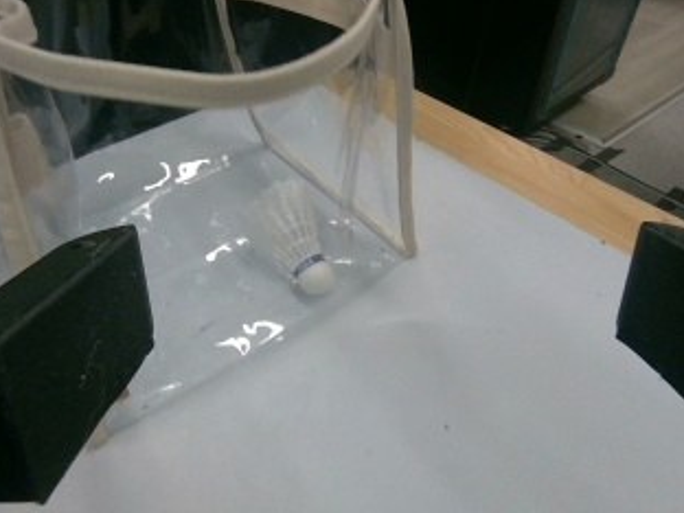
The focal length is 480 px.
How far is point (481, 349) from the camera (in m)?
0.312
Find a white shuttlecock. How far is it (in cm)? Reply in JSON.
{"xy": [281, 211], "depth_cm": 40.4}
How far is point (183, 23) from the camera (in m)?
0.403
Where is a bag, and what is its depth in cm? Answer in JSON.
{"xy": [97, 119], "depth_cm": 39.9}
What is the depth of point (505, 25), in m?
1.391
